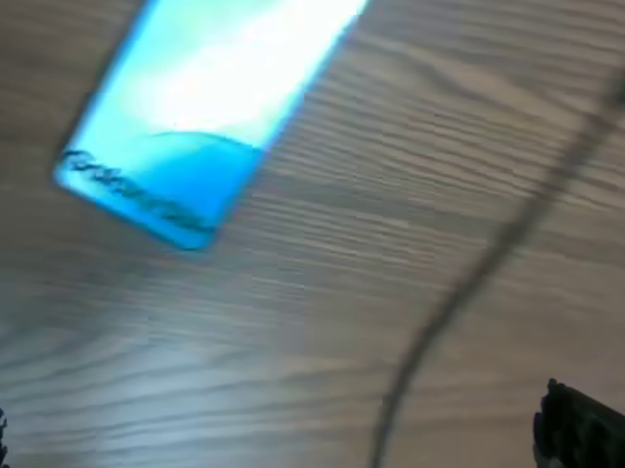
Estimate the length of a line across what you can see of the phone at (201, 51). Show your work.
Real span ≈ 7.7 cm
Edges: (136, 15), (296, 105)
Span in pixels = √((296 − 136)² + (105 − 15)²) = 184 px
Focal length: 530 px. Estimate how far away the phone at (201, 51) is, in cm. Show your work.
Distance from the camera = focal length × real span / span in pixels = 530 × 7.7 / 184 = 22.2 cm
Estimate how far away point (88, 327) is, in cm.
25.1
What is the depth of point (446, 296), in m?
0.291
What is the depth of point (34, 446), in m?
0.263
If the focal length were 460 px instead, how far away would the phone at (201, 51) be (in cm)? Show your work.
Distance from the camera = focal length × real span / span in pixels = 460 × 7.7 / 184 = 19.2 cm
